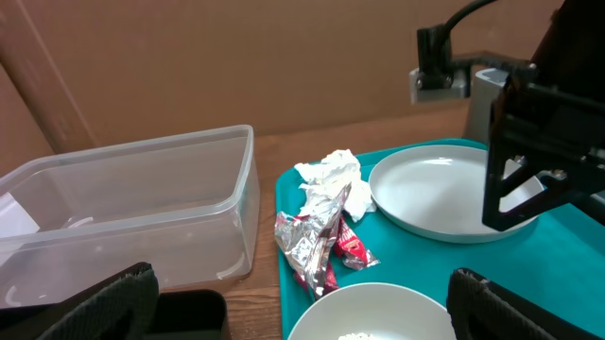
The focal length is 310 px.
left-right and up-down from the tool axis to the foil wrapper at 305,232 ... Right: 0.3 centimetres; down: 10.7 centimetres
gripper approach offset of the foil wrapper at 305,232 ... 16.3 centimetres
